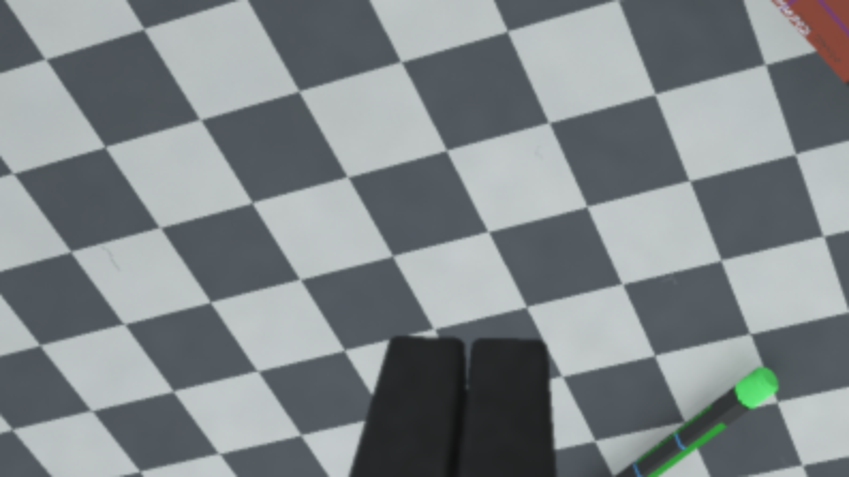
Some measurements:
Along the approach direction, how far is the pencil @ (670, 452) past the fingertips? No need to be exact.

12 cm

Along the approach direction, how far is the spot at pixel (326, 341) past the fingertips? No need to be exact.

13 cm

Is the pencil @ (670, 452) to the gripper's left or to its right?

right

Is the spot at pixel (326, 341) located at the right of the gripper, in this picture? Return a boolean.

false

